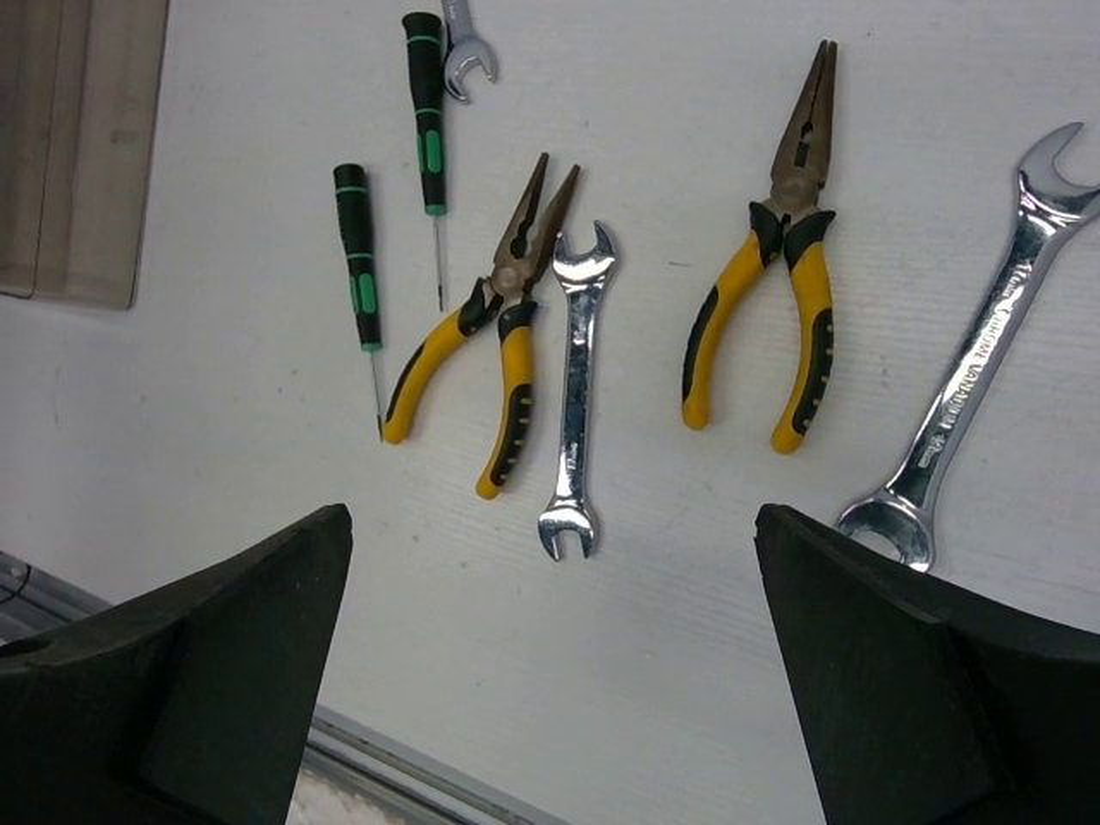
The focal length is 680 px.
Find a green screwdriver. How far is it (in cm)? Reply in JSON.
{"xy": [353, 189], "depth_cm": 35.1}
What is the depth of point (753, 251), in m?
0.271
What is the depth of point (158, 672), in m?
0.079
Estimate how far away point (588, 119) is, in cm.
31.1
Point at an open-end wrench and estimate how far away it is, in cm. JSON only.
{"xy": [468, 52], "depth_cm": 33.4}
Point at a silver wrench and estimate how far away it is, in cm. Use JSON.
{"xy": [1056, 207], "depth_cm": 23.8}
